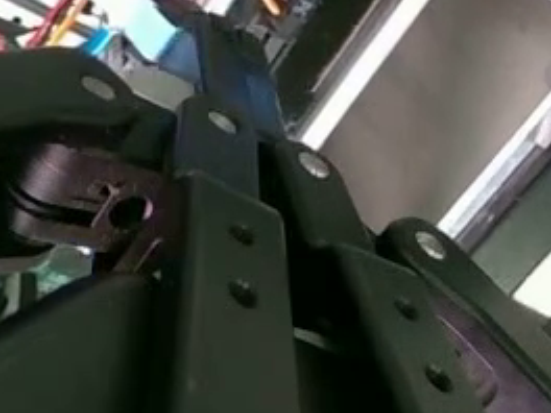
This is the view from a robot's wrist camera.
The camera is separated from pixel [295, 220] by 5 in.
The camera is separated from pixel [42, 115] by 4 in.
The camera is separated from pixel [489, 26] by 11 in.
